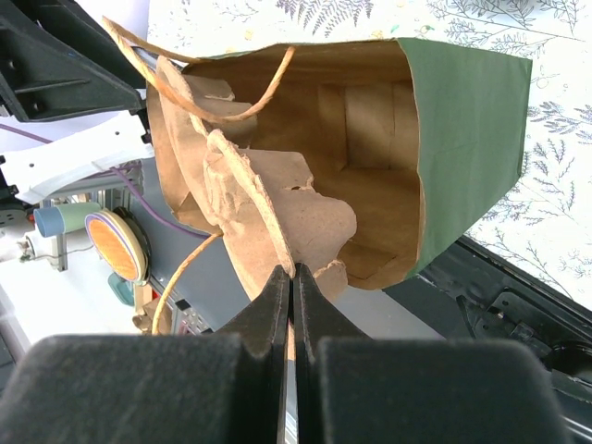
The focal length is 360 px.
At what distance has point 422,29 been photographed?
39.1cm

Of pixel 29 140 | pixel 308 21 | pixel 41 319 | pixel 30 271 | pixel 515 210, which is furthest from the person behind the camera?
pixel 30 271

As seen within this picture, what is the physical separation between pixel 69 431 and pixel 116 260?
103.4cm

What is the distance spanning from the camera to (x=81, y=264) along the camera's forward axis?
279.7cm

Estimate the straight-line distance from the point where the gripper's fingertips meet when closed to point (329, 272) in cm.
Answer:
2.1

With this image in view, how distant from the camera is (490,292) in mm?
411

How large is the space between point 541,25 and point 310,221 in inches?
13.00

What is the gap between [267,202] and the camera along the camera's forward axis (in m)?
0.13

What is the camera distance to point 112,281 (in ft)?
8.94

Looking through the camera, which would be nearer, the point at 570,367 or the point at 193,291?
the point at 570,367

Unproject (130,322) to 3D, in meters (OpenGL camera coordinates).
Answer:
(-1.221, -0.710, -2.664)

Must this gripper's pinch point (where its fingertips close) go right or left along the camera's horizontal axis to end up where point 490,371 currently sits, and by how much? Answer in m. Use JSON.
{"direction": "right", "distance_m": 0.019}

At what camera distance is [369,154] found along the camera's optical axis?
0.40 meters

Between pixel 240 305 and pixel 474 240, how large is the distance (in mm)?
476

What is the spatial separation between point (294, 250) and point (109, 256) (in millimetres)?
958

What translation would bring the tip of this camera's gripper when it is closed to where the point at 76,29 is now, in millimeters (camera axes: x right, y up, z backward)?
(-160, 164, -115)

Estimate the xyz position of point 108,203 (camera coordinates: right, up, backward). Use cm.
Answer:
(-51.9, 6.4, -100.0)

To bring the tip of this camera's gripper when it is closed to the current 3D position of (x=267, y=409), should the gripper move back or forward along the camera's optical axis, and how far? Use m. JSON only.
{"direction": "back", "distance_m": 0.092}

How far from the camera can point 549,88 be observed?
1.089ft

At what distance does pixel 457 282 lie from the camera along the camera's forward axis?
0.43 m

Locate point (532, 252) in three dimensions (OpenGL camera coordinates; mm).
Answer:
(245, -27, -374)

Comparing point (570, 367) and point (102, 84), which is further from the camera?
point (570, 367)

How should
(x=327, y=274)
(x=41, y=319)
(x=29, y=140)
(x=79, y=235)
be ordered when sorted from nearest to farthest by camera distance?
(x=327, y=274) → (x=29, y=140) → (x=79, y=235) → (x=41, y=319)

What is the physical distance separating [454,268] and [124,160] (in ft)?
1.58

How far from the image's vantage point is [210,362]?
0.107ft

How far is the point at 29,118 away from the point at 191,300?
664 millimetres
